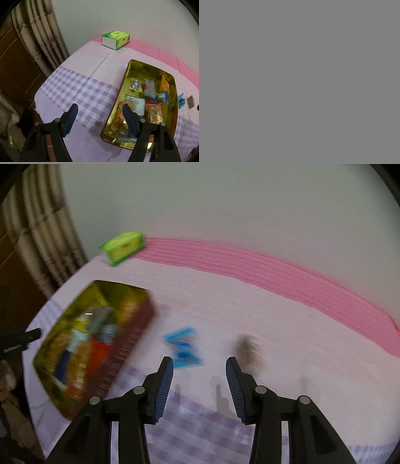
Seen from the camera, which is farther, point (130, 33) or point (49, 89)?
point (130, 33)

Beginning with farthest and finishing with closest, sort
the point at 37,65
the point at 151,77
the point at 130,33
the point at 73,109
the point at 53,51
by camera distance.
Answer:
1. the point at 53,51
2. the point at 37,65
3. the point at 130,33
4. the point at 151,77
5. the point at 73,109

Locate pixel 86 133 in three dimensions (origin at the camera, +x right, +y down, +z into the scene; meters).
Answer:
(-0.032, 0.120, 0.158)

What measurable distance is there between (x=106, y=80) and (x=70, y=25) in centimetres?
69.5

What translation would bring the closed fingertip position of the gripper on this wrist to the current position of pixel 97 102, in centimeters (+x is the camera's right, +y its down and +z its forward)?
(-0.5, 1.2, 7.1)

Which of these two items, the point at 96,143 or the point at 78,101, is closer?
the point at 96,143

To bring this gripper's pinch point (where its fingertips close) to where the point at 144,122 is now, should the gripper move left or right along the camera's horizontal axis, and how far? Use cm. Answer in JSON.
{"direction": "right", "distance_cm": 4.9}

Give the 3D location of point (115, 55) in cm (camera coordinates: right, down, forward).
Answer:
(7.0, -13.2, 31.6)

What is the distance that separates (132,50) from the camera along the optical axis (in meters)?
0.330

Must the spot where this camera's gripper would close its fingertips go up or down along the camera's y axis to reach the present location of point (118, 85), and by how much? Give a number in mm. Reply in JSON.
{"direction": "up", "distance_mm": 33}

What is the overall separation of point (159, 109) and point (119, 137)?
11.7 cm

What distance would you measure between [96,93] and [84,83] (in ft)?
0.189

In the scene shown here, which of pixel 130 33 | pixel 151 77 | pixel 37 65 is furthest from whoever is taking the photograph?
pixel 37 65

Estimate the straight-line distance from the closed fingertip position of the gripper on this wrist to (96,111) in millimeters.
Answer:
67

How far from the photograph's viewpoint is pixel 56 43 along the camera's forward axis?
0.702 m

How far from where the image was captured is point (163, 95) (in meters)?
0.162

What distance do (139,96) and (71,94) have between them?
208mm

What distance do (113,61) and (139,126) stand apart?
0.266m

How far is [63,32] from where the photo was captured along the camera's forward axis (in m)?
0.643

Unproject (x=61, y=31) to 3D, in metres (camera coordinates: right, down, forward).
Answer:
(-0.443, -0.609, 0.632)

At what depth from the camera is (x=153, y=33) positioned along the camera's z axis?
0.295 meters

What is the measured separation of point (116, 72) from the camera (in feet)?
0.842

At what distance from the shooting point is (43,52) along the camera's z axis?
59.9cm

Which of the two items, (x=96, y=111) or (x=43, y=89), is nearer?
(x=96, y=111)

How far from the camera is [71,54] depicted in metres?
0.899

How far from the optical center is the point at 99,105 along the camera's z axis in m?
0.196

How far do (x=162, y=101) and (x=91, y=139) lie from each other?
214 millimetres
